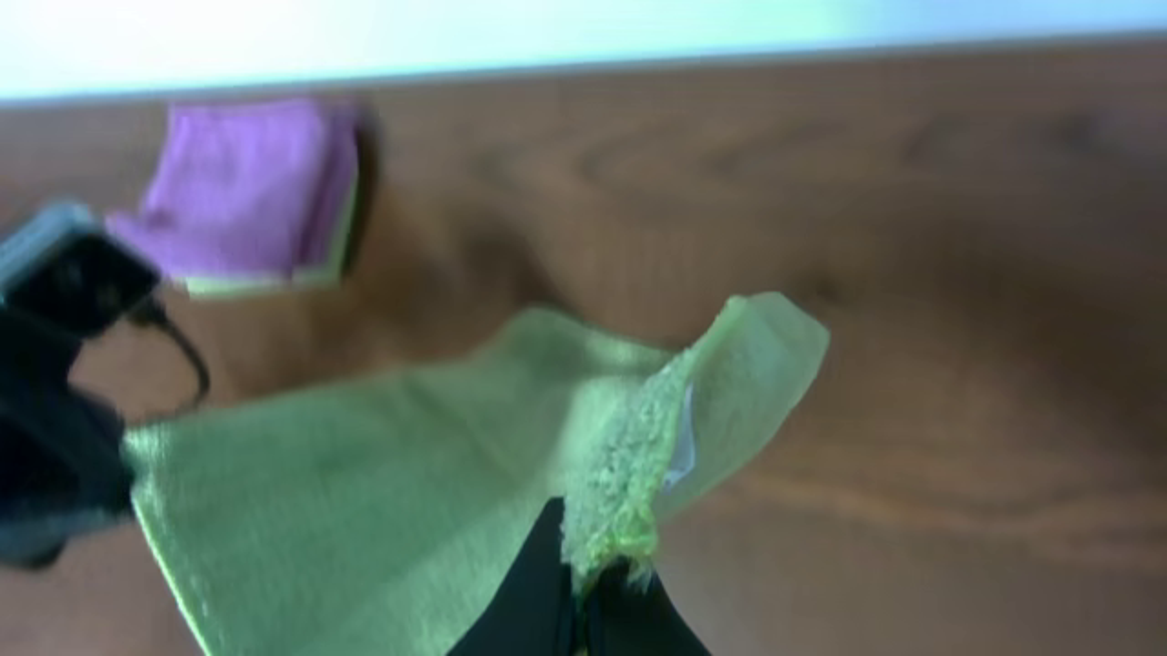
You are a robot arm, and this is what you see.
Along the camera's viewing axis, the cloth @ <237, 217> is 18.0 in out.
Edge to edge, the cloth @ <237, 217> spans 6.5 in.
